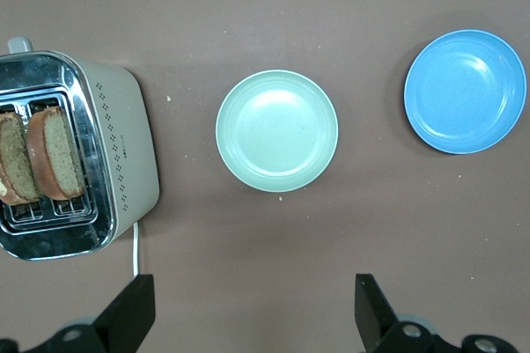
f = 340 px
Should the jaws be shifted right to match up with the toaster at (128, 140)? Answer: No.
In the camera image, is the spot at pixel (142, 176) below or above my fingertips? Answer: Above.
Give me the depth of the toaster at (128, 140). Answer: ~0.477 m.
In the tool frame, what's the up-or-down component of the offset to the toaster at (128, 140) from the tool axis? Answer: Up: 0.052 m.
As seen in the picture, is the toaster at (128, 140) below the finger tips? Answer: No.
